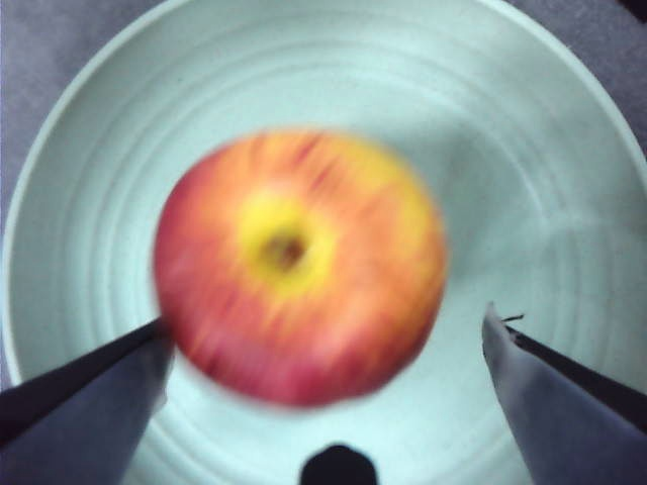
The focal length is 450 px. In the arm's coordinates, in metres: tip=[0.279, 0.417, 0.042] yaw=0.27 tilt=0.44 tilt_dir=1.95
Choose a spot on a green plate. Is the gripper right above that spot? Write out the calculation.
Green plate: at (531, 161)
Going straight down, the gripper lands at: (331, 329)
Gap right in the image ≈ 0.062 m
Gap up in the image ≈ 0.054 m
Image right, in the arm's axes = (cos(yaw), sin(yaw)) = (cos(0.27), sin(0.27)) = (0.964, 0.267)
Image up, in the arm's axes = (-sin(yaw), cos(yaw)) = (-0.267, 0.964)
Move = gap right · image right + gap up · image up = 0.062 · (0.964, 0.267) + 0.054 · (-0.267, 0.964) = (0.045, 0.069) m
Target = tip + move = (0.279, 0.417) + (0.045, 0.069) = (0.324, 0.486) m
Length of the move = √(0.045² + 0.069²) = 0.082 m
Lined up (within 0.02 m)? 0.082 ≥ 0.02, so no
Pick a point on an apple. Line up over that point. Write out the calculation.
Apple: at (299, 258)
Going straight down, the gripper lands at: (331, 329)
Gap right in the image ≈ -0.005 m
Gap up in the image ≈ 0.020 m
Image right, in the arm's axes = (cos(yaw), sin(yaw)) = (cos(0.27), sin(0.27)) = (0.964, 0.267)
Image up, in the arm's axes = (-sin(yaw), cos(yaw)) = (-0.267, 0.964)
Move = gap right · image right + gap up · image up = -0.005 · (0.964, 0.267) + 0.020 · (-0.267, 0.964) = (-0.010, 0.018) m
Target = tip + move = (0.279, 0.417) + (-0.010, 0.018) = (0.269, 0.435) m
Length of the move = √((-0.010)² + 0.018²) = 0.021 m
Lined up already (within 0.02 m)? 0.021 ≥ 0.02, so no
